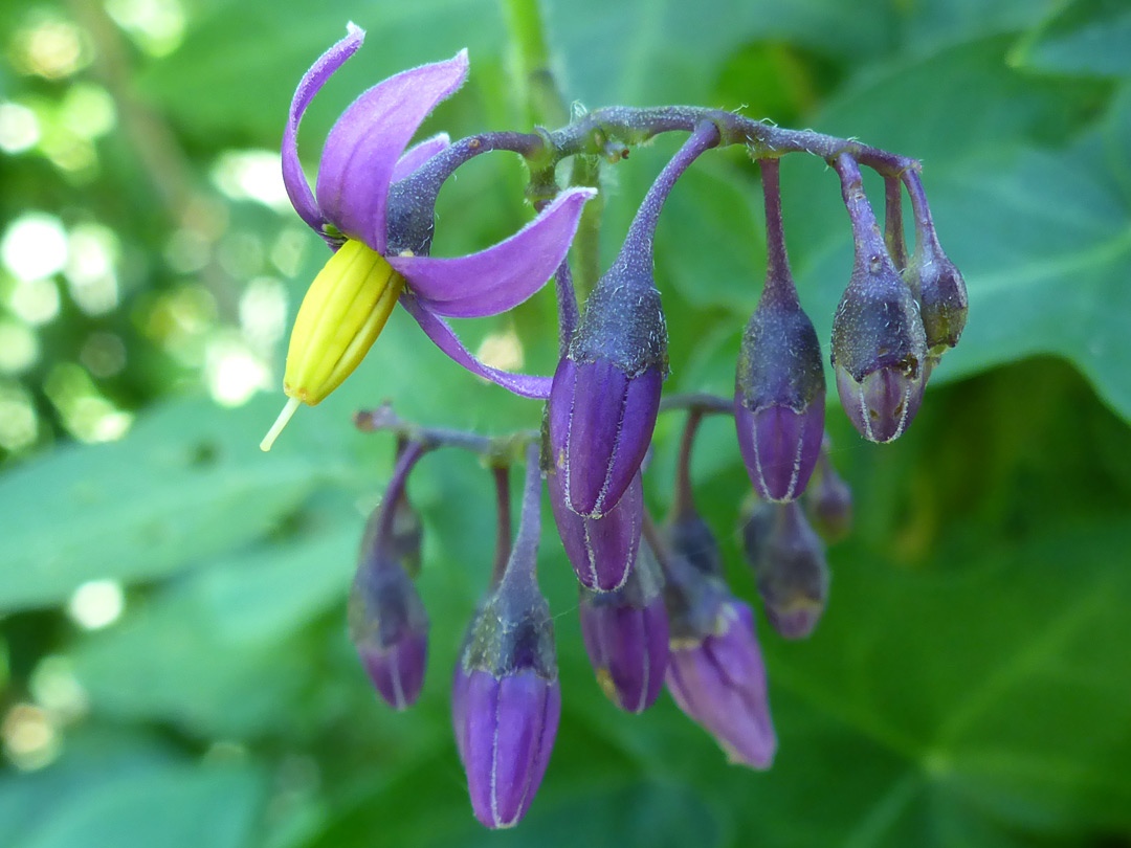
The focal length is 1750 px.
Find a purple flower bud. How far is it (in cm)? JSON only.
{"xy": [617, 362], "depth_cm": 5.7}
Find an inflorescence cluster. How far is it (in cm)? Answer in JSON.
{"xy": [602, 415], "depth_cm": 5.7}
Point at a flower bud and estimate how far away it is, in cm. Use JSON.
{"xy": [509, 682], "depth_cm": 6.5}
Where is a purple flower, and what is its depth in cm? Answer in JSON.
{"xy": [368, 236], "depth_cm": 6.0}
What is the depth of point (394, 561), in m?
0.07
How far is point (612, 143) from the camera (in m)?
0.06
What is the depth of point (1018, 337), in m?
0.08
